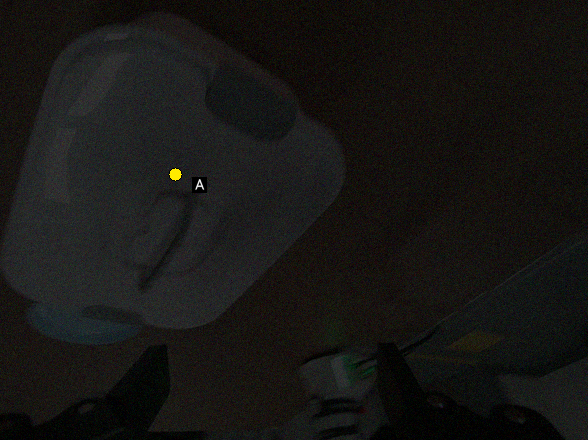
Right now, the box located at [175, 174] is 180 millimetres from the gripper tips.
